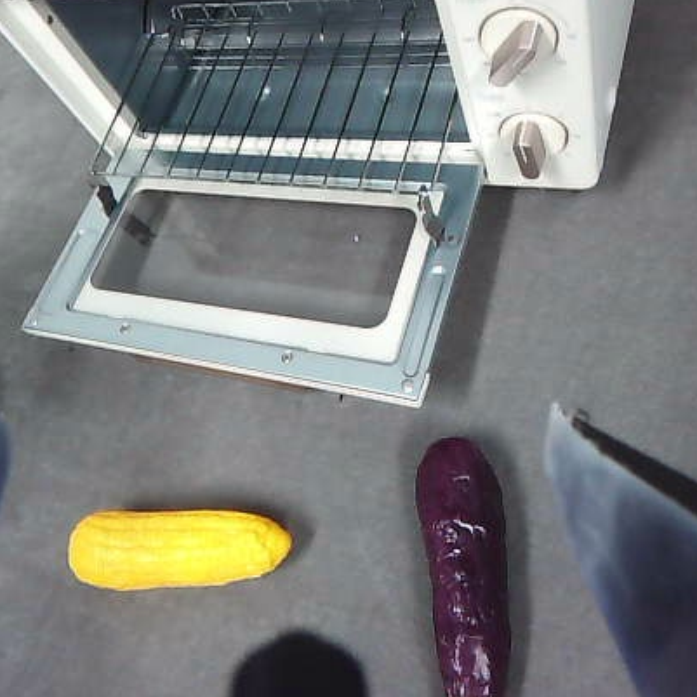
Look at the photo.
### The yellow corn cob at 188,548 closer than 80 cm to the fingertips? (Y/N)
Y

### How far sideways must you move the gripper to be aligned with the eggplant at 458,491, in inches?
right by 3.4 in

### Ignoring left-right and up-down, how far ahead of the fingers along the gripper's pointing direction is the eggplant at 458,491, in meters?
about 0.216 m

